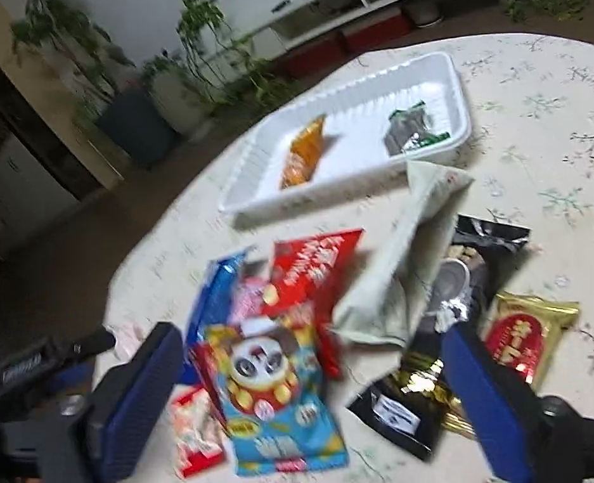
The estimated depth of the orange snack at pixel column 302, row 158 from the camera is 41.8 cm.
Looking through the camera, the dark green pack at pixel column 410, row 130 is about 34.5 cm away.
In camera coordinates, the spot at pixel column 286, row 58 has a depth of 202.5 cm.
The depth at the blue panda bag at pixel column 274, row 392 is 21.8 cm.
The range from the camera to the red pack at pixel column 309, row 271 is 26.4 cm.
In terms of distance to the camera, between the red-gold bar at pixel column 529, row 338 and the spot at pixel column 160, row 169 the larger belongs to the spot at pixel column 160, row 169.
The segment joining the blue panda bag at pixel column 274, row 392 and the dark green pack at pixel column 410, row 130 has a length of 26.0 cm.
Depth-wise, the spot at pixel column 76, row 170 exceeds the spot at pixel column 390, row 135 by 258.9 cm.
